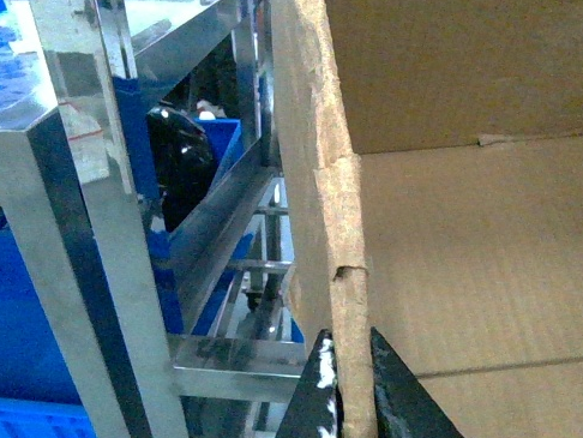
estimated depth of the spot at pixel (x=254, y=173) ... 102.7 cm
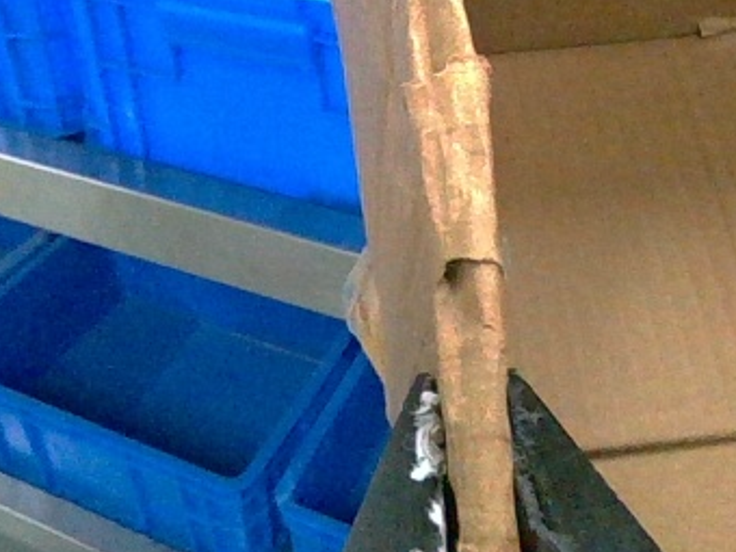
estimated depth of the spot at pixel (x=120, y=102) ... 65.5 cm
